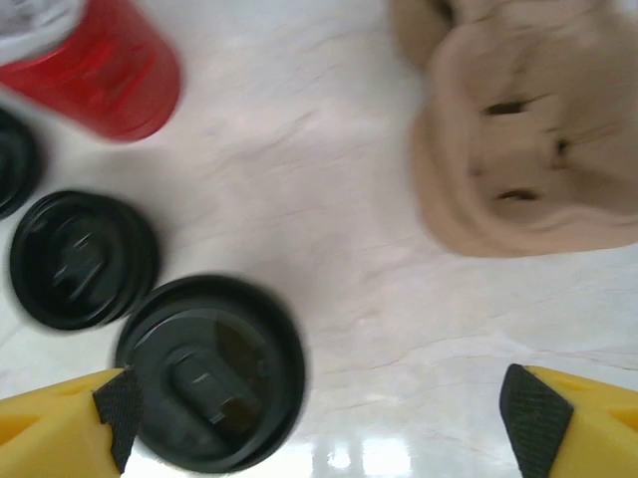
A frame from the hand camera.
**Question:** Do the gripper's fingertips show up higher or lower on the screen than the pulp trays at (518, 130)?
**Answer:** Lower

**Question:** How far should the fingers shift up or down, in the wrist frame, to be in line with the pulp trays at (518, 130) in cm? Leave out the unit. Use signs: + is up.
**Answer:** 3.4

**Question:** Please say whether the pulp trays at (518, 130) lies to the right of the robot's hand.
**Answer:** Yes

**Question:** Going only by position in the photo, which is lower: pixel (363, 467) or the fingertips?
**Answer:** Pixel (363, 467)

